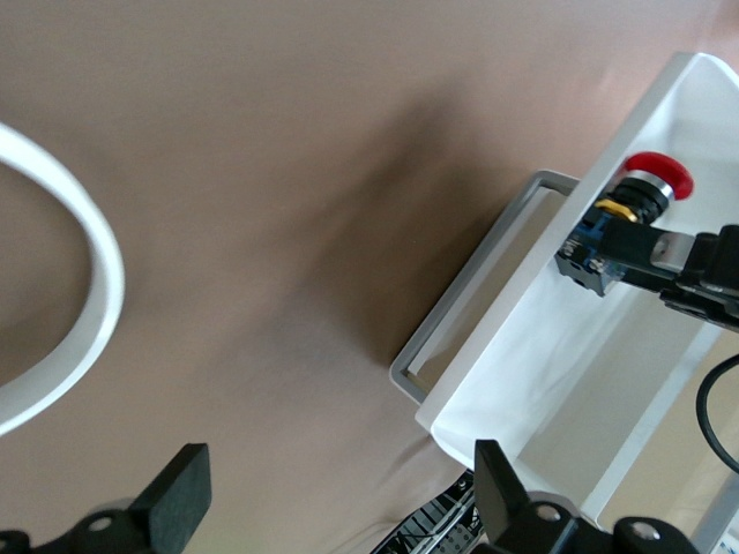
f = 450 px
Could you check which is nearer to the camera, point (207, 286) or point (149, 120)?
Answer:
point (149, 120)
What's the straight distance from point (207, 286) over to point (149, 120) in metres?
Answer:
0.104 meters
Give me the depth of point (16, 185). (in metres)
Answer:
0.189 meters
